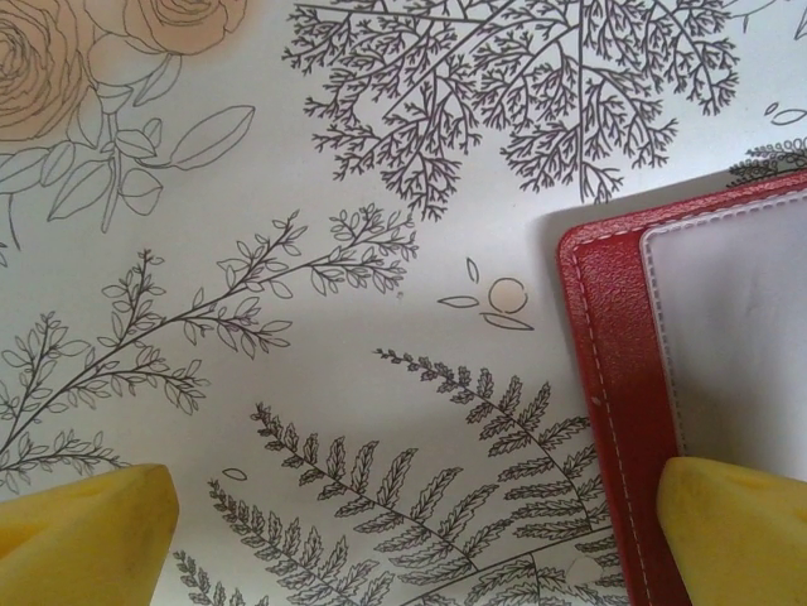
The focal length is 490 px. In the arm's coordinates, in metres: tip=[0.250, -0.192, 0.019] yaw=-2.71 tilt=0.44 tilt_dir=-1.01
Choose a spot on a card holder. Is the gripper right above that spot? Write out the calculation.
Card holder: at (618, 379)
Where the gripper would land: (418, 471)
Error right in the image ≈ 0.039 m
Error up in the image ≈ 0.020 m
Image right, in the arm's axes = (cos(yaw), sin(yaw)) = (cos(-2.71), sin(-2.71)) = (-0.908, -0.418)
Image up, in the arm's axes = (-sin(yaw), cos(yaw)) = (0.418, -0.908)
Move = error right × image right + error up × image up = 0.039 × (-0.908, -0.418) + 0.020 × (0.418, -0.908) = (-0.027, -0.034) m
Target = tip + move = (0.250, -0.192) + (-0.027, -0.034) = (0.223, -0.226) m
Length of the move = √((-0.027)² + (-0.034)²) = 0.043 m
Lined up (within 0.02 m)? 0.043 ≥ 0.02, so no
